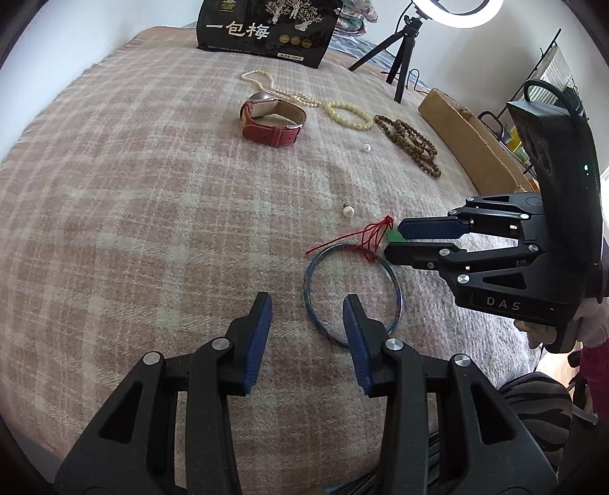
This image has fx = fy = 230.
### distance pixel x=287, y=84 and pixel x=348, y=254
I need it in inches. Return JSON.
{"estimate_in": 9.7}

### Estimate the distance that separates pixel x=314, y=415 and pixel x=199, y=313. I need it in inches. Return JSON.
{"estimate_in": 3.2}

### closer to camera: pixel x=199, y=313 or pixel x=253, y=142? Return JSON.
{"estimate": "pixel x=199, y=313"}

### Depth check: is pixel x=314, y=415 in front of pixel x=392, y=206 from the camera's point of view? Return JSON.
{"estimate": true}

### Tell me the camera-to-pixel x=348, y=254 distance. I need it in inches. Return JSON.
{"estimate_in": 6.1}

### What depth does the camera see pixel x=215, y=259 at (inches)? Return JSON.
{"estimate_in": 5.0}

